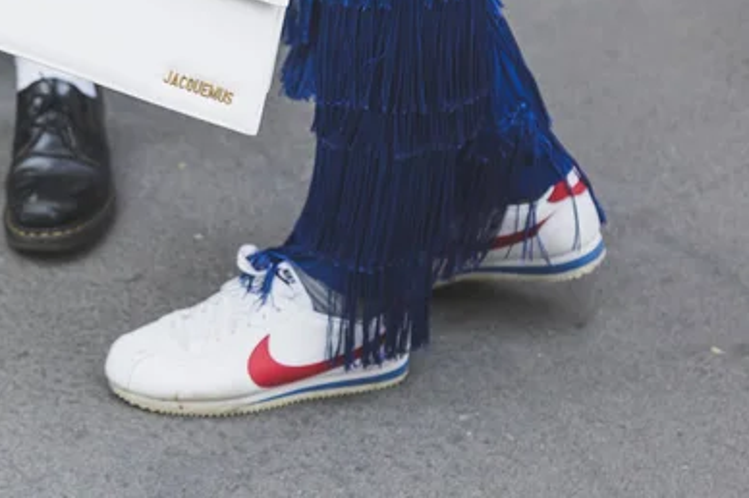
From the lens, the white nike cortez sneaker at pixel column 240, row 350 is about 6 feet away.
The real-world distance between pixel column 195, row 95 and the white nike cortez sneaker at pixel column 240, row 350 is approximately 1 foot.
Of pixel column 195, row 95 and pixel column 443, row 325, the one with the larger depth is pixel column 443, row 325.
Pixel column 585, row 26 sits 8 feet from the camera.
The distance between the camera and pixel column 412, row 381 comes out to 6 feet.
